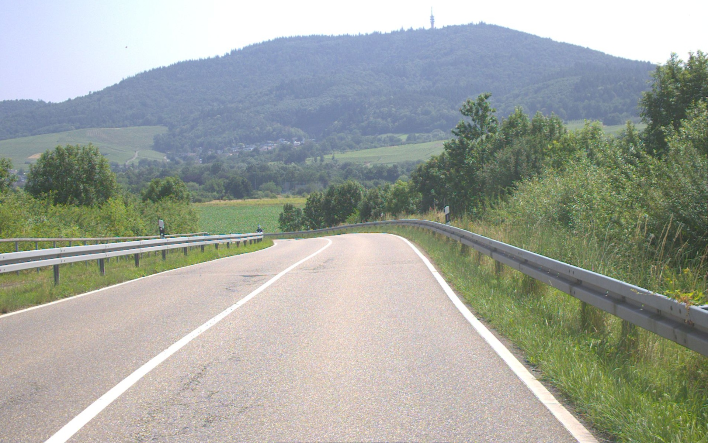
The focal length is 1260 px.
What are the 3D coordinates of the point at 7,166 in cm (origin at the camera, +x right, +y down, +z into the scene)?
(-1238, -181, 4541)

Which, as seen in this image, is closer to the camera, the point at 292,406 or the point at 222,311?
the point at 292,406

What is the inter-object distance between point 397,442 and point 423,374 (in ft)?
8.81

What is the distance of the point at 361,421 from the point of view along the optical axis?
8.14 metres

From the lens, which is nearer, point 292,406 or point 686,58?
point 292,406

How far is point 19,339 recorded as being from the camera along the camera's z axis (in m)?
13.5

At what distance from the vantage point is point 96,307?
18.0 m

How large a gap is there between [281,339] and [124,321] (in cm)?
318

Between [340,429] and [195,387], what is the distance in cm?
207

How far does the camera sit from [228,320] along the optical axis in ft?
49.9

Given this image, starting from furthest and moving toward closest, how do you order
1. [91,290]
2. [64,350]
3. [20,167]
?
[20,167] > [91,290] > [64,350]

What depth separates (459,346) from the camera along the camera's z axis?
12020mm

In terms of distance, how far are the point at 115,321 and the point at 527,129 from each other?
44.6 meters

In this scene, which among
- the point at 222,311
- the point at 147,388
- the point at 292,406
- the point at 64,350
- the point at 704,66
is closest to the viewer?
the point at 292,406

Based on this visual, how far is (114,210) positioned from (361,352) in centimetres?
4731

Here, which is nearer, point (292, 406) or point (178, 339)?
point (292, 406)

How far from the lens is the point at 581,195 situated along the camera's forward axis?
1141 inches

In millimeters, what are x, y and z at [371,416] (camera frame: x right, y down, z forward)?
(128, 1301, 8309)

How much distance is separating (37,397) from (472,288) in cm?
1067

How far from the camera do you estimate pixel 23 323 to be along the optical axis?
15.4 m

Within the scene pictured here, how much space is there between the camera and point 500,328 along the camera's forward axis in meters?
13.7

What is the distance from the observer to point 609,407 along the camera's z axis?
781cm

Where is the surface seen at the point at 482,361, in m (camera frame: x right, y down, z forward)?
(1.13, 1.24, 10.93)
